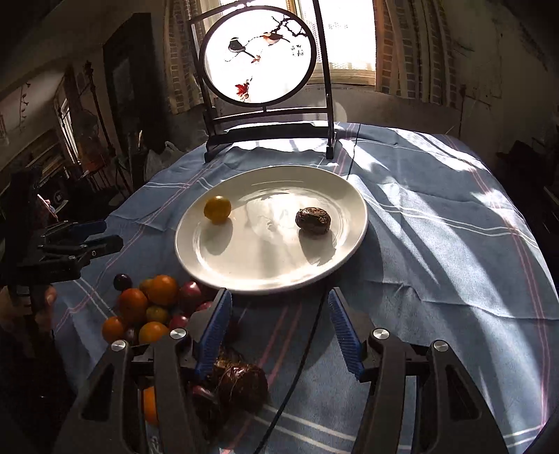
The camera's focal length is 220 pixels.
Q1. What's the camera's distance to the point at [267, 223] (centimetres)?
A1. 30.2 cm

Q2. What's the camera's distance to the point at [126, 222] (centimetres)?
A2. 38.4 cm

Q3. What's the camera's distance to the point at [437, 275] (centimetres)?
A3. 20.0 cm

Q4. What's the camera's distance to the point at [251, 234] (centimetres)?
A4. 29.0 cm

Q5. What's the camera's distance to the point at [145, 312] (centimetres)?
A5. 19.9 cm

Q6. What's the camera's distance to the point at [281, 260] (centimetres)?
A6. 24.9 cm

